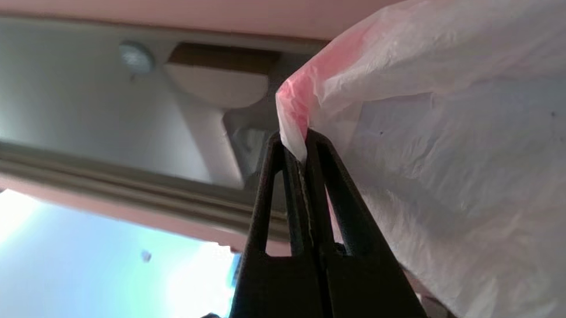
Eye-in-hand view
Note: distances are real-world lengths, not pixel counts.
**Question:** How much distance lies between the spot at (122, 135) and the spot at (272, 4), point to point? Reply in plain English.
**Answer:** The distance is about 56.9 centimetres.

**Question:** distance from camera to the spot at (272, 4)? Reply in plain English.
**Answer:** Its depth is about 44.5 centimetres.

**Question:** I want to know how far the spot at (0, 105) is from the camera. Reply in plain English.
**Answer:** The spot at (0, 105) sits about 89.6 centimetres away.

**Question:** Need depth of the spot at (119, 177) from the camera. Reply in plain English.
**Answer:** It's 105.6 centimetres away.

**Question:** Let me know the depth of the spot at (122, 135). Reply in plain English.
**Answer:** Close to 86.1 centimetres.

**Question:** Camera distance of the spot at (38, 72)? Reply in plain English.
**Answer:** The depth is 72.6 centimetres.

**Question:** Measure the straight-line distance from the spot at (71, 101) to the spot at (0, 105). Reply in plain English.
**Answer:** Roughly 26.8 centimetres.

**Question:** Report the depth value at the spot at (71, 101). Reply in plain English.
**Answer:** I'd estimate 79.2 centimetres.

